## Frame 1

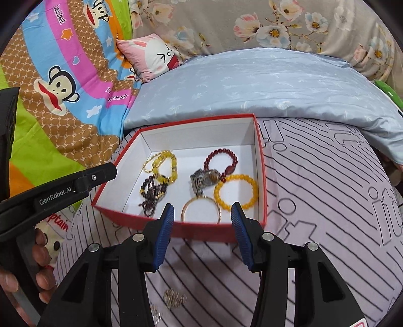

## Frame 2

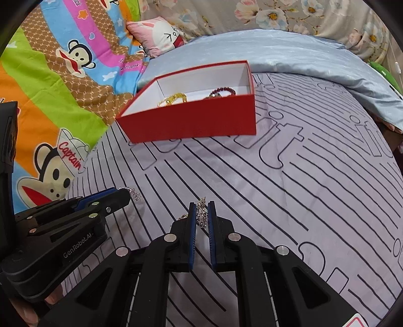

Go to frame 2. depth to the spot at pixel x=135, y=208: 19 centimetres
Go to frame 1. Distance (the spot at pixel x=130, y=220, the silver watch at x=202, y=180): 12 centimetres
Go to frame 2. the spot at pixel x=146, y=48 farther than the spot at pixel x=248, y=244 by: 64 centimetres
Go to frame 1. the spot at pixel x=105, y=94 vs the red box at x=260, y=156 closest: the red box at x=260, y=156
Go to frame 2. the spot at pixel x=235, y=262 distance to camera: 6 centimetres
